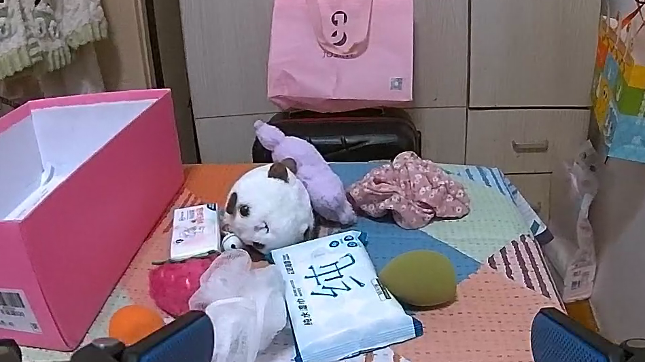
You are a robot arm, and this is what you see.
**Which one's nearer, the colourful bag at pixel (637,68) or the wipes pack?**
The wipes pack

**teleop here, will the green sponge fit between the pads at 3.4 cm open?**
No

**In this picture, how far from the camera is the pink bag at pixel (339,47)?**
Approximately 106.6 cm

